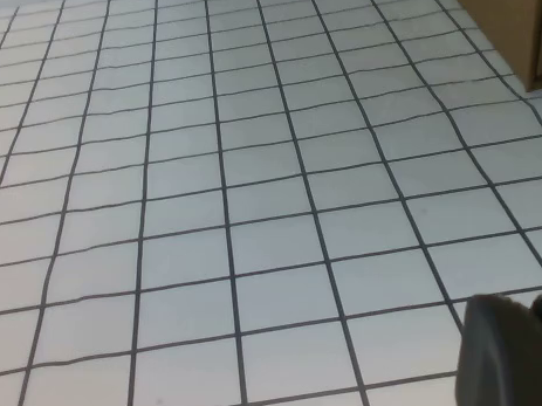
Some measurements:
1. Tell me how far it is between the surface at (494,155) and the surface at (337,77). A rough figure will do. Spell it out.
One hundred forty-one millimetres
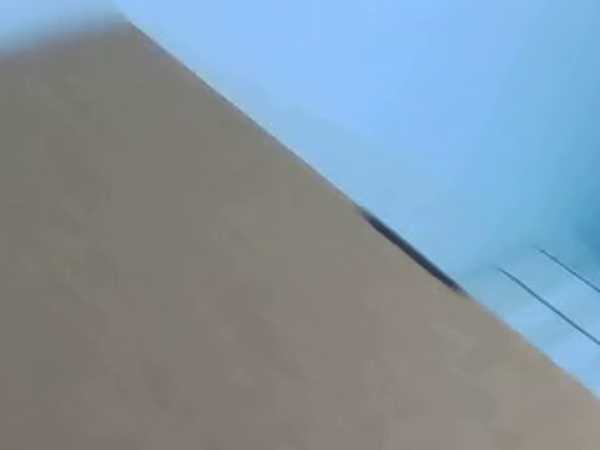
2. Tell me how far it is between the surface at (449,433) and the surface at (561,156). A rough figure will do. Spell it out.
Five hundred thirty-nine millimetres
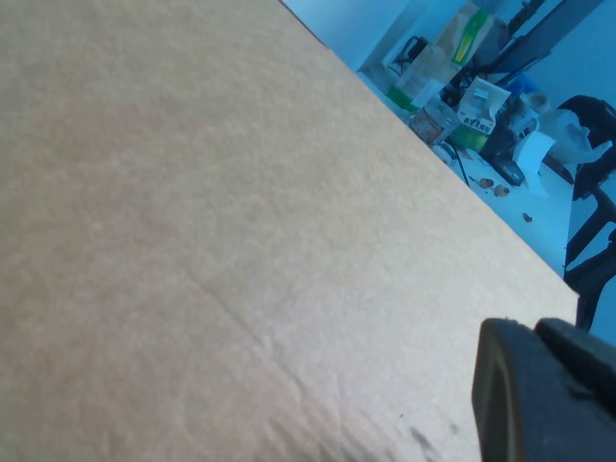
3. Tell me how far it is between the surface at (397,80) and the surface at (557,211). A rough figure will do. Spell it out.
Four hundred eighty-five millimetres
